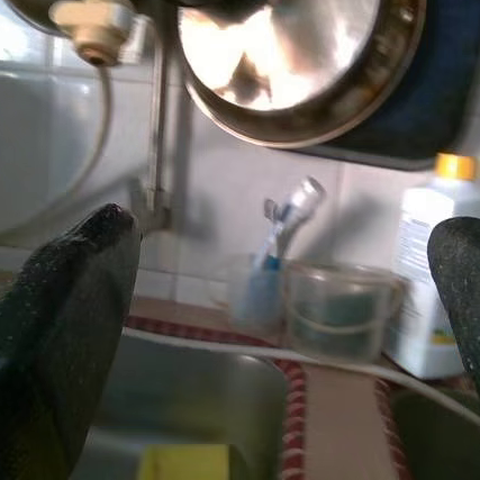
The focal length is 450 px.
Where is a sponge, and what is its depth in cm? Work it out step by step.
Position in the image: (164, 462)
Endpoints: (141, 462), (228, 462)
Apparent size = 228 − 141 = 87 px
Real size ≈ 9.2 cm
Distance = focal length × real size ÷ apparent size = 450 × 9.2 ÷ 87 = 47.6 cm
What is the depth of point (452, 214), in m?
0.42
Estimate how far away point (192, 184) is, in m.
0.55
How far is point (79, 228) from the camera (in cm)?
8.3
